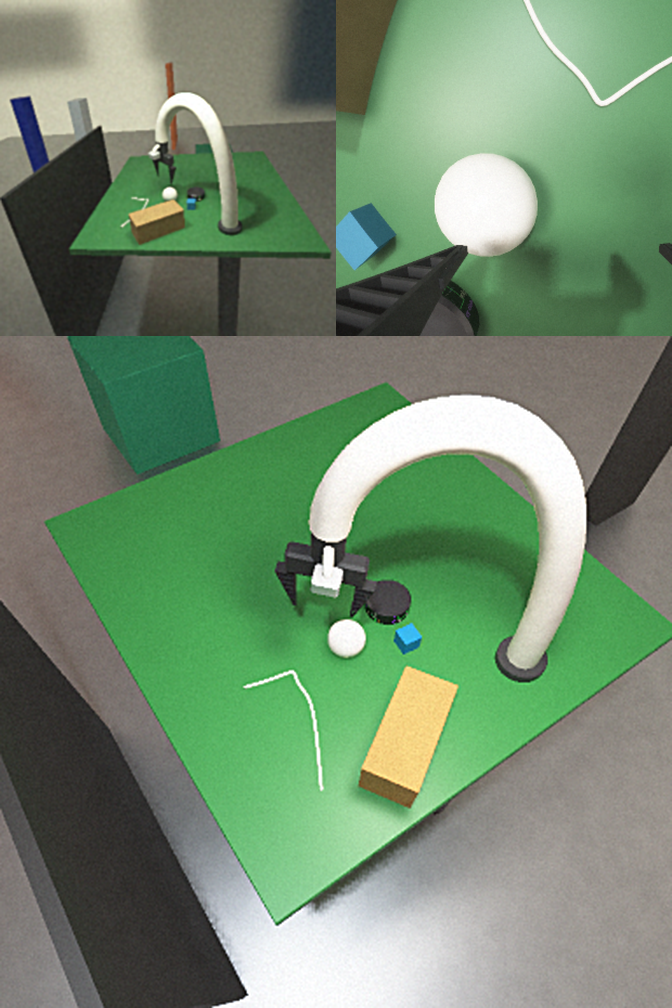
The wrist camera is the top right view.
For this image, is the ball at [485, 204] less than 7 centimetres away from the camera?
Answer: No
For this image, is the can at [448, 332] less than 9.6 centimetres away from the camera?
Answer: No
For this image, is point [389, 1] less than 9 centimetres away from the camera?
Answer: No
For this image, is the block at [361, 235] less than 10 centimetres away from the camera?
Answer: No
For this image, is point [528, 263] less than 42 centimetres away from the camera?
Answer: Yes
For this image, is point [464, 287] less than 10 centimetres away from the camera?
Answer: No
